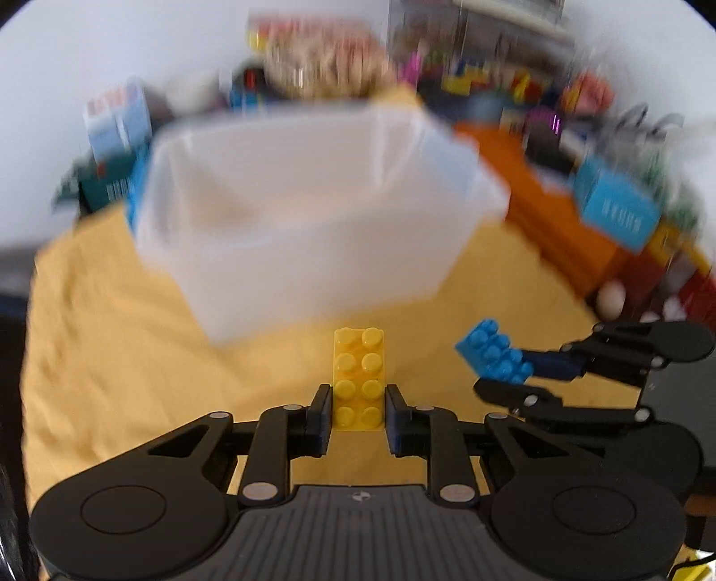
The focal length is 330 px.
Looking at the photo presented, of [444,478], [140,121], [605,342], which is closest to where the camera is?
[444,478]

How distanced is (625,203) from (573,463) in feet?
1.214

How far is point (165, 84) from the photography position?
431 millimetres

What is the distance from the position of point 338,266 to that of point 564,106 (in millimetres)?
544

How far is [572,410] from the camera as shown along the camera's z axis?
13.3cm

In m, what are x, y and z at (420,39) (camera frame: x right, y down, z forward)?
(0.113, -0.507, 0.444)

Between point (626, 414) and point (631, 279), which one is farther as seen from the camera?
point (631, 279)

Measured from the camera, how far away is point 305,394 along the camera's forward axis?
260 millimetres

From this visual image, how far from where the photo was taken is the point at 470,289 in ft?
1.143

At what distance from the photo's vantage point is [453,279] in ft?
1.174

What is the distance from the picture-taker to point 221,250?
0.173 m

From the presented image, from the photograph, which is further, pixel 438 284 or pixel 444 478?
pixel 438 284

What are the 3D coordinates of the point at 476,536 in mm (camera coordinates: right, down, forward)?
(21, 38, 47)

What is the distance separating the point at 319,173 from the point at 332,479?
0.303 m

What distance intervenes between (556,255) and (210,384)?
1.408 ft

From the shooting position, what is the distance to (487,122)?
500mm

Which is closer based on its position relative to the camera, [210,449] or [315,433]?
[210,449]

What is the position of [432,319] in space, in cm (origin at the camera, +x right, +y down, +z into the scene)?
(7.2, 0.1, 32.0)

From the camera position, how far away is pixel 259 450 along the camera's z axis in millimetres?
76

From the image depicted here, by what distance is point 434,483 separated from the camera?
0.062 meters

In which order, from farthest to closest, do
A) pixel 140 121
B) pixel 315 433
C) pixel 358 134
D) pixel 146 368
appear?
pixel 140 121 > pixel 358 134 > pixel 146 368 > pixel 315 433

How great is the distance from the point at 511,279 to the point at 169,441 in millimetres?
369

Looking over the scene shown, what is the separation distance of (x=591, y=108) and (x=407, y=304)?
19.71 inches
